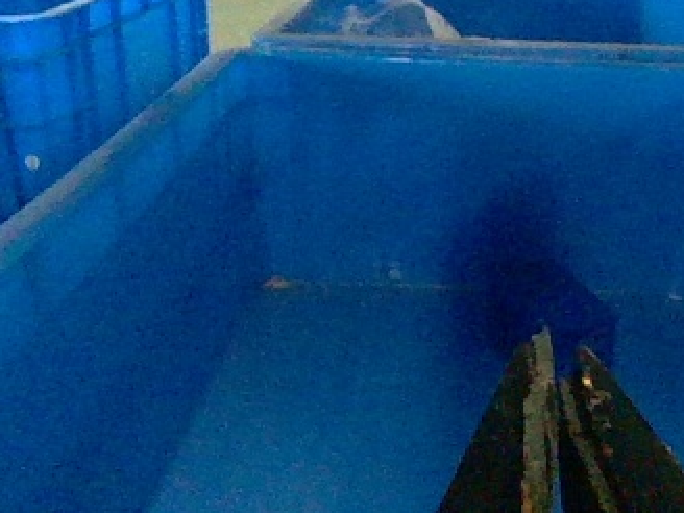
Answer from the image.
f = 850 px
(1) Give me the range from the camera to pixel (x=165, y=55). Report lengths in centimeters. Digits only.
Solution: 87.0
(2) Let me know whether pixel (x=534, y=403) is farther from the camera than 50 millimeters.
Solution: Yes.
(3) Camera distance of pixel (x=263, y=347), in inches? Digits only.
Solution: 20.2
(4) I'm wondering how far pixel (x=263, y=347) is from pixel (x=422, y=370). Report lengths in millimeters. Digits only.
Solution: 95
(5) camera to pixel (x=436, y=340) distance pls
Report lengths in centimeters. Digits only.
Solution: 50.9
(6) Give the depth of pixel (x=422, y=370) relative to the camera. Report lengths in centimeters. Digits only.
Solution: 48.7
